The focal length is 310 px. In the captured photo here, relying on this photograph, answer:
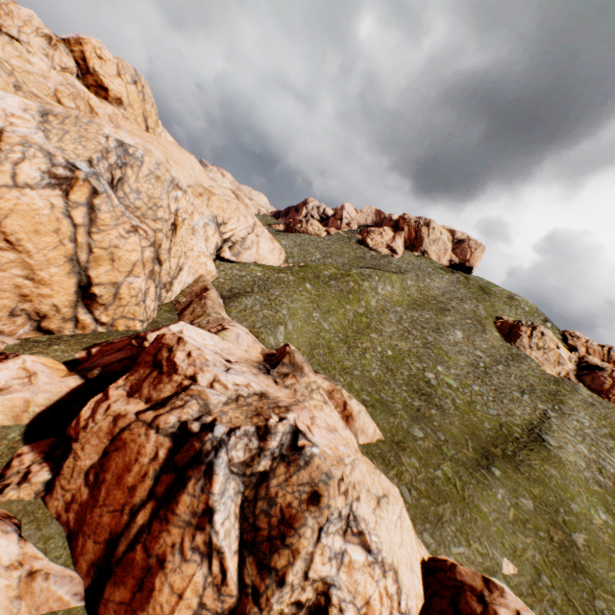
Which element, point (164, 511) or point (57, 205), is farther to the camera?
point (57, 205)

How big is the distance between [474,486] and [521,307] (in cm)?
6822

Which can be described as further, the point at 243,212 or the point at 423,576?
the point at 243,212

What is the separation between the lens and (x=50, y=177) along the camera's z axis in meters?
18.9

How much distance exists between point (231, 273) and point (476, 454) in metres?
33.4

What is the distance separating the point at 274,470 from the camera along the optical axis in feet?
41.5

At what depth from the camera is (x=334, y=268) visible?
54.0 m

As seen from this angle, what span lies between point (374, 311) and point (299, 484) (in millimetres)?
38593

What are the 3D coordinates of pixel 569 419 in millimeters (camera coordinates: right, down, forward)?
(32439, 13869, 38094)

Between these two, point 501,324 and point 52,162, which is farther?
point 501,324

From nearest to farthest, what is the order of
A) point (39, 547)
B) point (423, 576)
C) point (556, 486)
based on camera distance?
point (39, 547) → point (423, 576) → point (556, 486)

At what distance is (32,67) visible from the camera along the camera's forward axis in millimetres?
27422

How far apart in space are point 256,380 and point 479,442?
22.6 metres

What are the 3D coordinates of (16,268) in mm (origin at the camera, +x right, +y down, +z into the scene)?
(-18256, -2444, 19312)

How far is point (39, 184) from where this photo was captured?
733 inches

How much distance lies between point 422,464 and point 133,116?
174ft

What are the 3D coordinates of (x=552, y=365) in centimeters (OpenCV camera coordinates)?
(4235, 1007, 5325)

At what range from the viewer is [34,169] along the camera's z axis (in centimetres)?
1839

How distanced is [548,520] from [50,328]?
38.6 meters

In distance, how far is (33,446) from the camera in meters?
14.4

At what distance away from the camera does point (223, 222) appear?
133ft

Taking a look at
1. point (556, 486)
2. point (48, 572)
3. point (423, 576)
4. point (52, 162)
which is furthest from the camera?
point (556, 486)

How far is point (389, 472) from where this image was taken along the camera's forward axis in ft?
71.7
